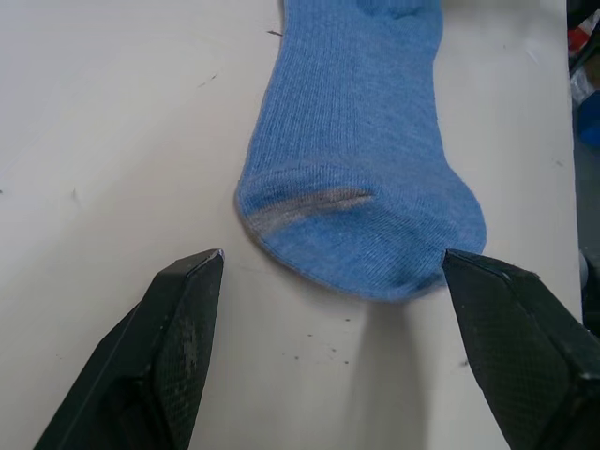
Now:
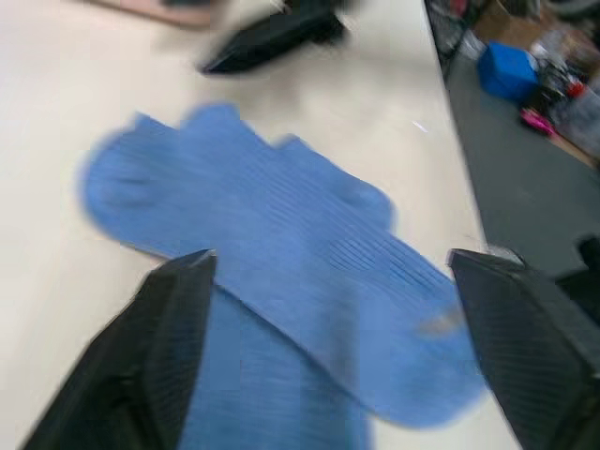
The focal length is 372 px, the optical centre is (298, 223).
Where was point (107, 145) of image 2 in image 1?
out of view
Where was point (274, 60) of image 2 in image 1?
out of view
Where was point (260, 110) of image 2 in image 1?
out of view
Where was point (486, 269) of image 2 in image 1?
on the gripper
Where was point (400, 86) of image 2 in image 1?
[519, 20]
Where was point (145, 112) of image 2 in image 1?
out of view
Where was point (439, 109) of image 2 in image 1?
[555, 52]
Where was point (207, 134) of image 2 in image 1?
out of view
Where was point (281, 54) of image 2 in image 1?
out of view
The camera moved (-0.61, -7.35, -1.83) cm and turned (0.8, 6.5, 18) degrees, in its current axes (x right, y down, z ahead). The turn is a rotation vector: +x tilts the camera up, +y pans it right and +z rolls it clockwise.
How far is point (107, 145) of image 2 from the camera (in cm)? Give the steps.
Same point in image 1: out of view, so can't triangulate
Depth ~ 19.9 cm
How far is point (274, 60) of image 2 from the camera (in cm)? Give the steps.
Same point in image 1: out of view, so can't triangulate
Depth ~ 20.0 cm
